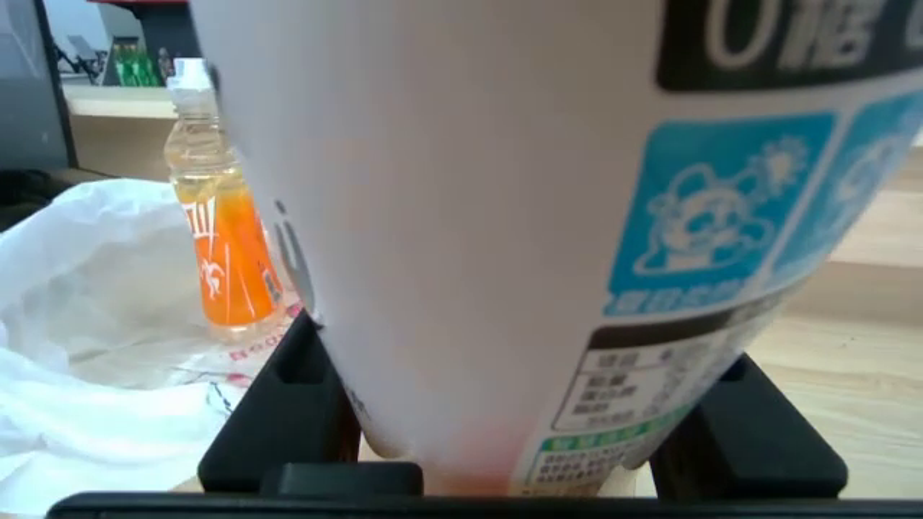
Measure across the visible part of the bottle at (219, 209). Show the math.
Real size: about 23.0 cm
Endpoints: (181, 60), (252, 336)
Size in pixels = sqrt((252 - 181)^2 + (336 - 60)^2) = 285 px
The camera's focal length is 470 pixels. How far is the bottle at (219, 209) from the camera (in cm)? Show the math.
Depth = focal length * real size / size in pixels = 470 * 23.0 / 285 = 37.9 cm
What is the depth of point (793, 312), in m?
0.473
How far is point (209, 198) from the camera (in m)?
0.370
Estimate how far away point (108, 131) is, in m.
0.644
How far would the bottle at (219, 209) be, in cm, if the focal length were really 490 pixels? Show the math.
Depth = focal length * real size / size in pixels = 490 * 23.0 / 285 = 39.5 cm
